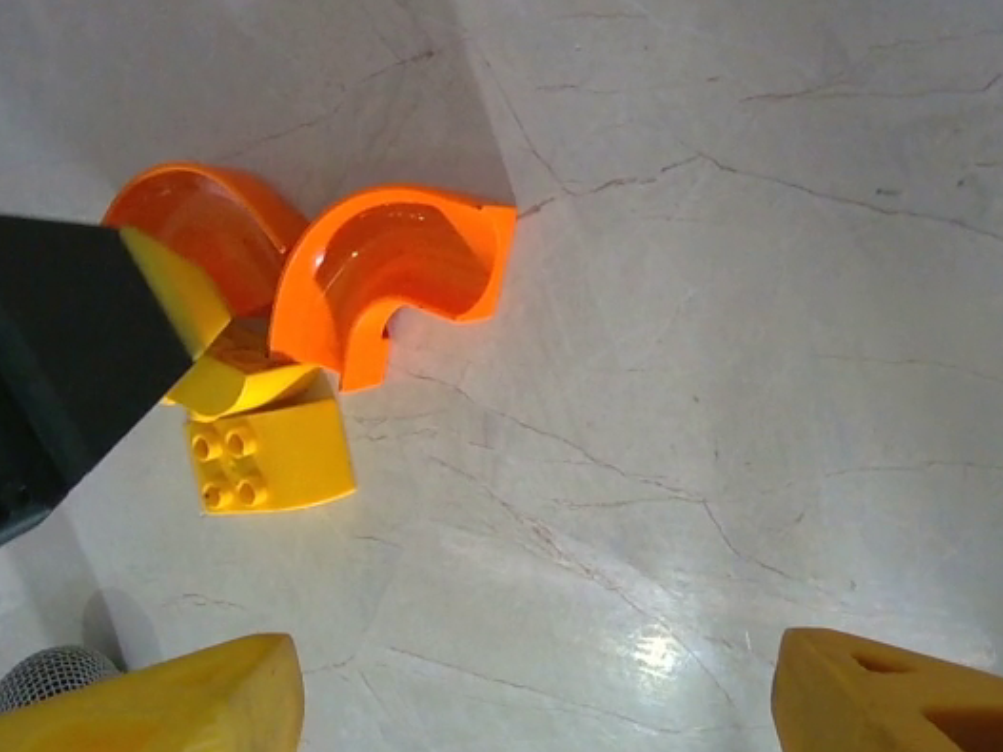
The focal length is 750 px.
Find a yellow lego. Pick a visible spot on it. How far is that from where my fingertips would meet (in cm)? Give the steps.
Where the fingertips would meet: at (536, 672), depth ≈ 9.3 cm
Yellow lego: at (280, 459), depth ≈ 23.5 cm
Ahead = object depth − fingertip depth = 23.5 − 9.3 = 14.2 cm
Right of the fingertips ≈ -7.8 cm
Down from the fingertips ≈ -1.3 cm
Total distance = √(ahead² + right² + down²) = √(14.2² + (-7.8)² + (-1.3)²) = 16.3 cm
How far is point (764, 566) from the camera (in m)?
0.190
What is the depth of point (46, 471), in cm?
14.9
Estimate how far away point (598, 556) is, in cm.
21.0
